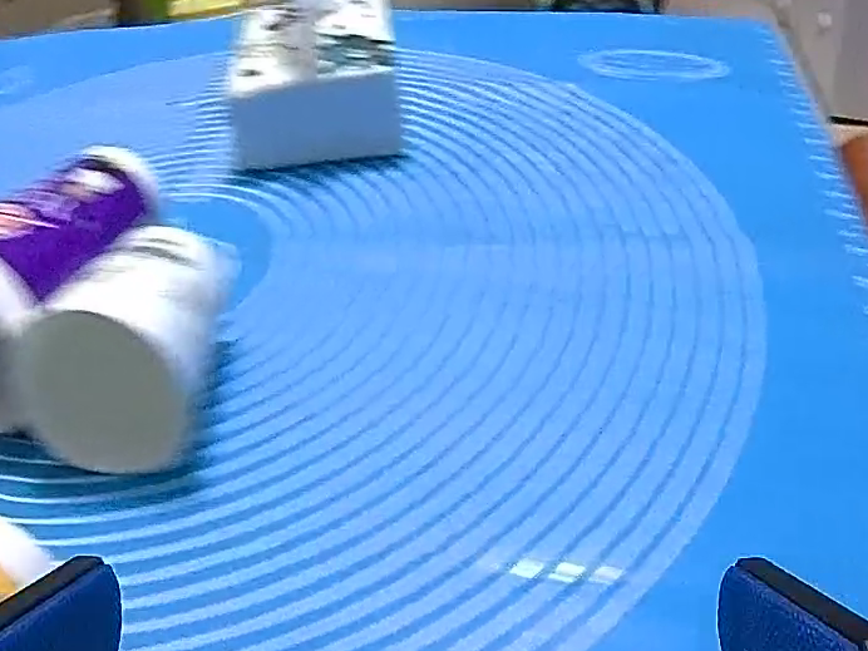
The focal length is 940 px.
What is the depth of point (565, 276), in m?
0.39
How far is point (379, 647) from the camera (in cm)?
25.4
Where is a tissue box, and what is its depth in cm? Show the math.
Pixel: (294, 112)
Edge pixels: (225, 90), (395, 72)
Size in the image = sqrt((395 - 225)^2 + (90 - 72)^2) = 171 px
Actual size: about 8.5 cm
Distance from the camera = focal length * actual size / size in the image = 940 * 8.5 / 171 = 46.7 cm
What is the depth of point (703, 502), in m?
0.29
